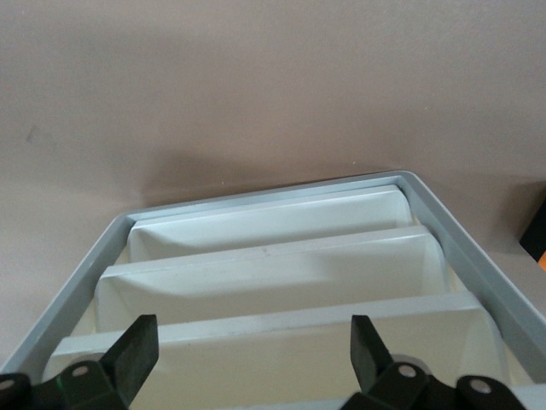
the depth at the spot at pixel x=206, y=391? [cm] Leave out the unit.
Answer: 21.1
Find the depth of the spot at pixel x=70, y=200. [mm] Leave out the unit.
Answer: 334
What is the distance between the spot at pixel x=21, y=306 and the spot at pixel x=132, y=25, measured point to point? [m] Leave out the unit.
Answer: 0.381
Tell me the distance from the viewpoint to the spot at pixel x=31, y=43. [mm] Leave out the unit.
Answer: 261
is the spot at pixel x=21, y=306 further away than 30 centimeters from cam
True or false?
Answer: true
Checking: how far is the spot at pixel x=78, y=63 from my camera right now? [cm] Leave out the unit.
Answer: 26.7
